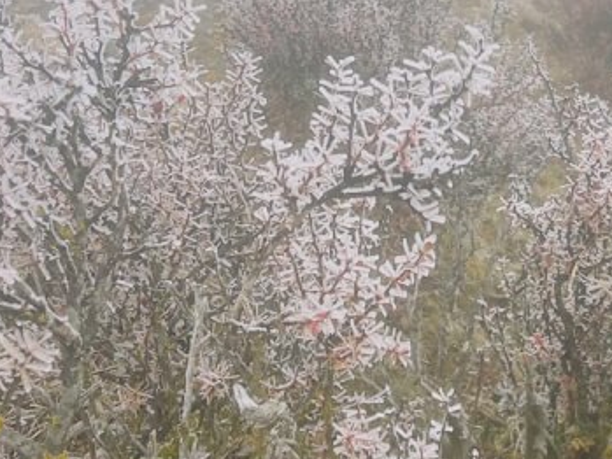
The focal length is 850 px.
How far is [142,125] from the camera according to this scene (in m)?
2.47

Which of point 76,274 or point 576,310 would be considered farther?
point 576,310

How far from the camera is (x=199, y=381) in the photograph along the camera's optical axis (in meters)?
2.21

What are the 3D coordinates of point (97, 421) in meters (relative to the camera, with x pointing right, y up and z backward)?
(-0.51, -0.48, -2.22)

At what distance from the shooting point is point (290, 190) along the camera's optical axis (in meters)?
1.80

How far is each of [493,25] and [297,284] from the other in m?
2.70

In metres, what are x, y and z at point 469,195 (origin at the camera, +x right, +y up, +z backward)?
(0.74, 0.15, -3.79)

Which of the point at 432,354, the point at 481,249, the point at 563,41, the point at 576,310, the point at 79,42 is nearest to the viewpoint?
the point at 79,42

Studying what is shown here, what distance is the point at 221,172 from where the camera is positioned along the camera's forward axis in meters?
2.56

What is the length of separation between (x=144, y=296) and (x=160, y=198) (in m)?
0.28

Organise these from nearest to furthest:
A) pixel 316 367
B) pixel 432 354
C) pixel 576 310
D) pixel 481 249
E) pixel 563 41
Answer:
pixel 316 367 < pixel 576 310 < pixel 432 354 < pixel 481 249 < pixel 563 41

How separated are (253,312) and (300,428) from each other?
0.35 metres

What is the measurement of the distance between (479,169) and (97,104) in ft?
8.21

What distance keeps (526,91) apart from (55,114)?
3.58 metres

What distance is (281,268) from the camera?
233 cm

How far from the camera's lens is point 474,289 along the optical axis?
3745 mm

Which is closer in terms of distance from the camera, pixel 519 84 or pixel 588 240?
pixel 588 240

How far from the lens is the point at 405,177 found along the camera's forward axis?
1.69 meters

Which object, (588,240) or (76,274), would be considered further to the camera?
(588,240)

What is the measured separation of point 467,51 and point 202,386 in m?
1.11

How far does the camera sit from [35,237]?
186 cm

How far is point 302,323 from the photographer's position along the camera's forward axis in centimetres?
186

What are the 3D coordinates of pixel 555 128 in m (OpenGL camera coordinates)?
(1.25, 0.51, -4.15)
